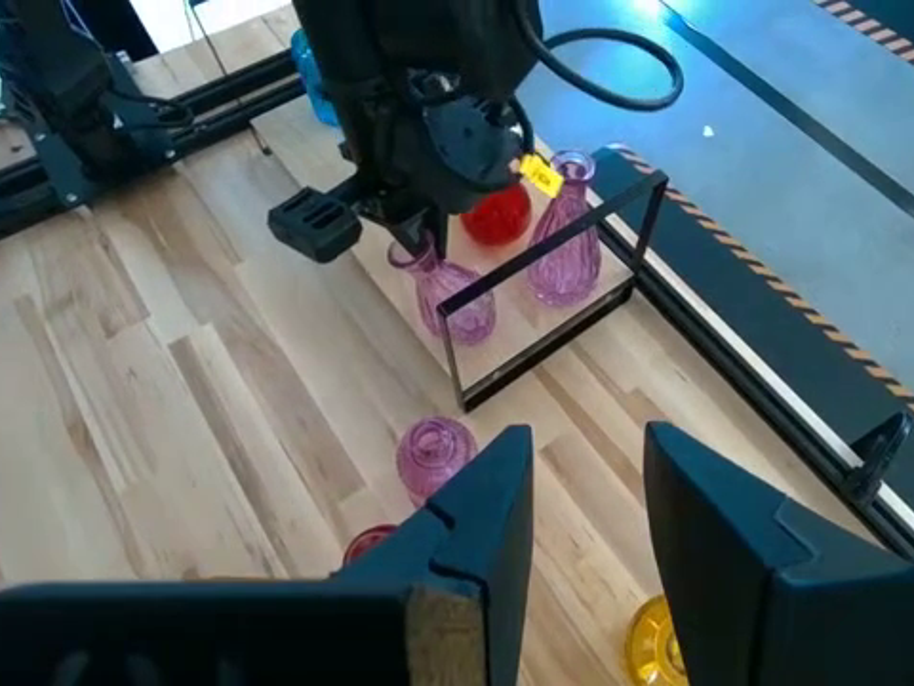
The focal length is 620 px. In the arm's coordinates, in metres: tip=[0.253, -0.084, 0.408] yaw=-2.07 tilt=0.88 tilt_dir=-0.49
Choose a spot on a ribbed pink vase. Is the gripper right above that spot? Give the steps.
Ribbed pink vase: at (437, 448)
Where the gripper would land: (555, 639)
Error right in the image ≈ -0.082 m
Error up in the image ≈ 0.110 m
Image right, in the arm's axes = (cos(yaw), sin(yaw)) = (cos(-2.07), sin(-2.07)) = (-0.479, -0.878)
Image up, in the arm's axes = (-sin(yaw), cos(yaw)) = (0.878, -0.479)
Move = error right × image right + error up × image up = -0.082 × (-0.479, -0.878) + 0.110 × (0.878, -0.479) = (0.136, 0.019) m
New position = tip + move = (0.253, -0.084) + (0.136, 0.019) = (0.389, -0.065) m
Distance to move = √(0.136² + 0.019²) = 0.137 m
Lined up (within 0.02 m)? 0.137 ≥ 0.02, so no
